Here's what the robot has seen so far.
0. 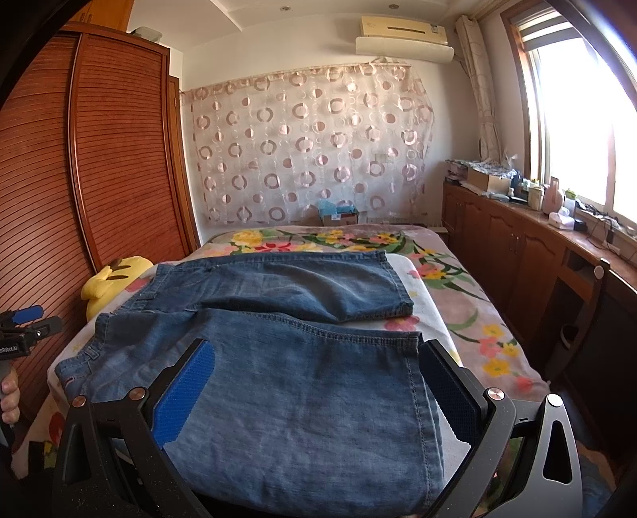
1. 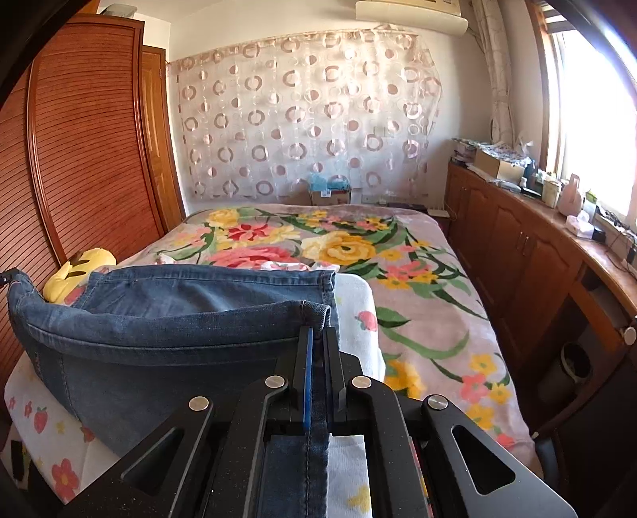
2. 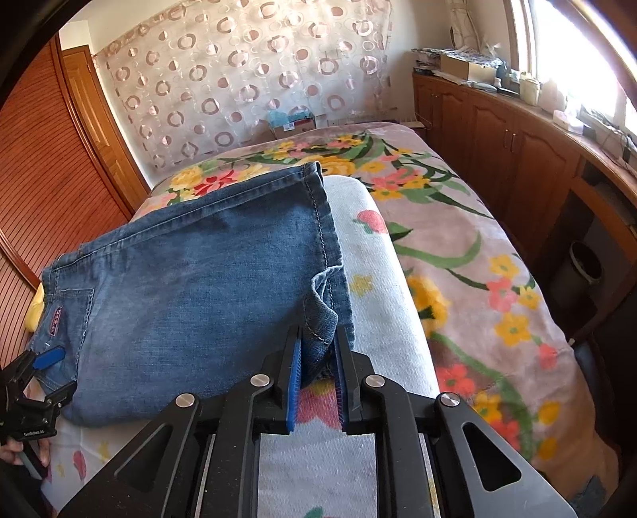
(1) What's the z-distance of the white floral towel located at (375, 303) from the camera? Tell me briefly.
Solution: Depth: 16.1 cm.
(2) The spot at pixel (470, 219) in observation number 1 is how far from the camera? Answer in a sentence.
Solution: It's 144.3 cm away.
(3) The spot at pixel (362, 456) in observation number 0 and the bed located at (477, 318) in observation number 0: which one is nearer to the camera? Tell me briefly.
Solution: Going with the spot at pixel (362, 456) in observation number 0.
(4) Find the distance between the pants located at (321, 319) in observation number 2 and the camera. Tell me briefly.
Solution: Approximately 11.2 cm.
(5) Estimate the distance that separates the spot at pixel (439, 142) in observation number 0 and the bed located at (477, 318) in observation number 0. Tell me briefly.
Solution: Around 182.2 cm.
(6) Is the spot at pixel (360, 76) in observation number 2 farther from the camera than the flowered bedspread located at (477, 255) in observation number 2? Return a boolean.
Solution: True
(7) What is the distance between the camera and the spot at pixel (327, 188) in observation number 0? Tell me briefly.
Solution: Approximately 208.4 cm.
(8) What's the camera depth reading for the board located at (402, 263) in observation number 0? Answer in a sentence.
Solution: I'd say 45.4 cm.
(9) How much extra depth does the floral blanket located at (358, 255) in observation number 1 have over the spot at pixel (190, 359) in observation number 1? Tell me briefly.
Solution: Just about 80.4 cm.
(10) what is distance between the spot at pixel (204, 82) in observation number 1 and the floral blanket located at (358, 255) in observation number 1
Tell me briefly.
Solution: Estimated: 198.7 cm.
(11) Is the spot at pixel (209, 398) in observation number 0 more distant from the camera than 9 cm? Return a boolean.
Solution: True
